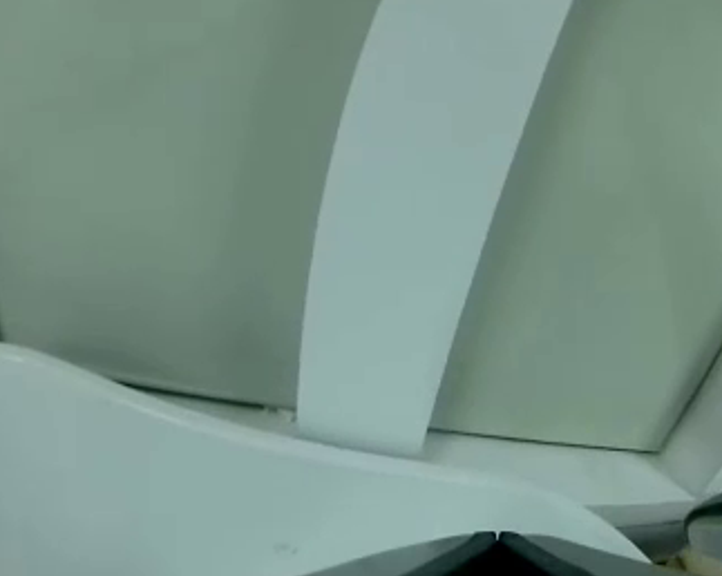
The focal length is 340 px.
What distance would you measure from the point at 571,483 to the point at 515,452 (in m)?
0.162

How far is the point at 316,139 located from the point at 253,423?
1.770 feet

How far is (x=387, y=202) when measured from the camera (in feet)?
1.377

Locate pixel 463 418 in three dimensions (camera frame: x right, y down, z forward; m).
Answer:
(0.225, 0.301, 0.715)

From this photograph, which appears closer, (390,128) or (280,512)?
(390,128)

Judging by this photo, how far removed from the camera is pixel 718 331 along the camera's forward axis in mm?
564

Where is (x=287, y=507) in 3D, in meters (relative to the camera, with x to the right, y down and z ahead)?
(-0.145, 0.351, 0.509)

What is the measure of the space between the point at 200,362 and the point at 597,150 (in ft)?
2.854

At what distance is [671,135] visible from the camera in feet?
1.538

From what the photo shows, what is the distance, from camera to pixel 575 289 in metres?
0.590

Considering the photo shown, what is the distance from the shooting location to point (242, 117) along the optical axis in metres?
0.568

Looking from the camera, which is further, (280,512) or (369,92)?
(280,512)

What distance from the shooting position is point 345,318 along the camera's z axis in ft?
1.546

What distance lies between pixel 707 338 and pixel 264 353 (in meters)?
1.093

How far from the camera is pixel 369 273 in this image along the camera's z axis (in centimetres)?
45.0

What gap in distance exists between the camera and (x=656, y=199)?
511mm

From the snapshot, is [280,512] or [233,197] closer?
[280,512]

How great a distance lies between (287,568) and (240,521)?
0.453ft

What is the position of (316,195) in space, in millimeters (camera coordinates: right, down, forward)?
(-76, -153, 593)

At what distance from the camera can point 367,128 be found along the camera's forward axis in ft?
1.299

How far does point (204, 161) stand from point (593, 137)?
0.666 meters

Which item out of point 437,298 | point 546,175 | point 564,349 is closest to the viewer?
point 437,298

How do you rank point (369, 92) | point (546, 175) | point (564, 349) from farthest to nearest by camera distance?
point (564, 349) → point (546, 175) → point (369, 92)
